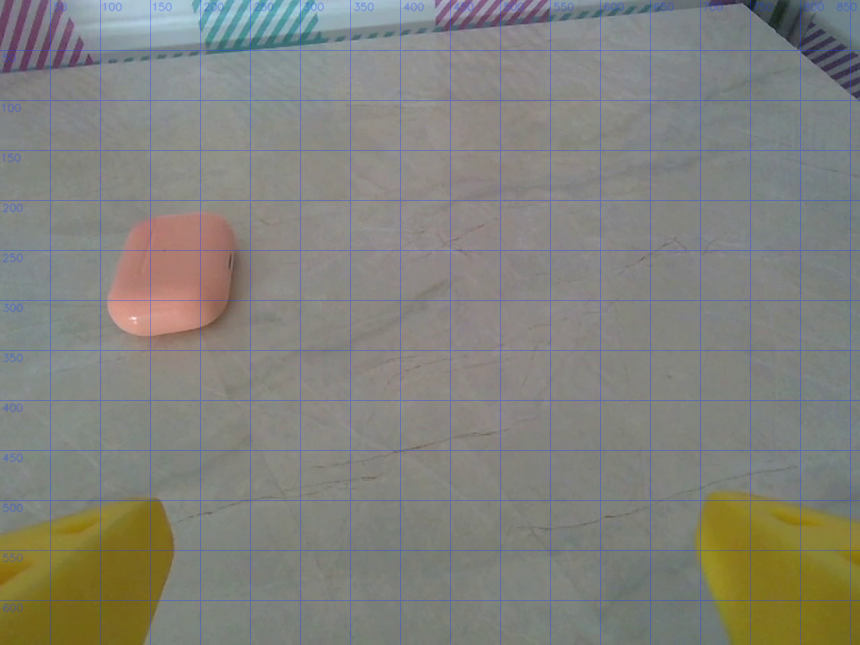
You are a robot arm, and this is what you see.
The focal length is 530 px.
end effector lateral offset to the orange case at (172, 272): 10.0 centimetres left
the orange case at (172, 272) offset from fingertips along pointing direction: 12.4 centimetres
